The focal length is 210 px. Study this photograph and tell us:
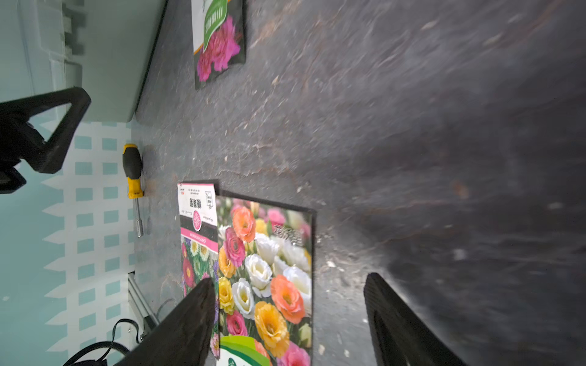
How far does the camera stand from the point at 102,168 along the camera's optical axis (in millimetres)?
536

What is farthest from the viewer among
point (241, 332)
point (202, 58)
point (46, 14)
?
point (46, 14)

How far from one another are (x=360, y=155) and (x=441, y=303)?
7.2 cm

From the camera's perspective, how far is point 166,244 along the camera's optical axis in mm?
342

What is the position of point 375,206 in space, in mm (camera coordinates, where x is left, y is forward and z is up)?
(-46, 107, -14)

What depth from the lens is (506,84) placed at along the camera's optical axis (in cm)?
7.5

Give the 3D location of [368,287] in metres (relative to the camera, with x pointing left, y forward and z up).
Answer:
(-0.035, 0.090, -0.045)

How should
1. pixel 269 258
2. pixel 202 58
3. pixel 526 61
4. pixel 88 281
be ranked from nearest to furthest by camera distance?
pixel 526 61, pixel 269 258, pixel 202 58, pixel 88 281

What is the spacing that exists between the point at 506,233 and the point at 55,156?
324 mm

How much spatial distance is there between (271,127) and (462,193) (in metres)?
0.122

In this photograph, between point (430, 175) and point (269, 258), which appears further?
point (269, 258)

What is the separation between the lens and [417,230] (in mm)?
94

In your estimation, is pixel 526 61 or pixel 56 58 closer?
pixel 526 61

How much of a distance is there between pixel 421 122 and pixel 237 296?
7.75 inches

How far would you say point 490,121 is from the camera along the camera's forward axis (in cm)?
7.8

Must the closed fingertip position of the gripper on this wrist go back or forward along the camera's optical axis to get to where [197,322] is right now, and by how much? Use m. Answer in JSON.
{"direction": "back", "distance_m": 0.020}

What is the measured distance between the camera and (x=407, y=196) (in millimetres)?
97

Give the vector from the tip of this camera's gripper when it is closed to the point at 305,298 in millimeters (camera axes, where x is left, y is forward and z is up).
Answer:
(-11, 43, -26)

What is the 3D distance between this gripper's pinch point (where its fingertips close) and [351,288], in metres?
0.042

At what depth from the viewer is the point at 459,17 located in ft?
0.273

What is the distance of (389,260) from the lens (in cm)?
10.3

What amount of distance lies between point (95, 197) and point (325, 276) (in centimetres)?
65.3

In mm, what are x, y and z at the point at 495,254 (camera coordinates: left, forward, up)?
(-79, 77, -27)

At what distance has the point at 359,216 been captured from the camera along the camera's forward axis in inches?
4.47

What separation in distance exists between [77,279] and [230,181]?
1.970 ft

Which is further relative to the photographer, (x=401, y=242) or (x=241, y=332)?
(x=241, y=332)

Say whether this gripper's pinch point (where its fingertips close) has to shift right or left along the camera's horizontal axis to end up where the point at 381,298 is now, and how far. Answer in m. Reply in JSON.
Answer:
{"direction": "right", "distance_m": 0.035}
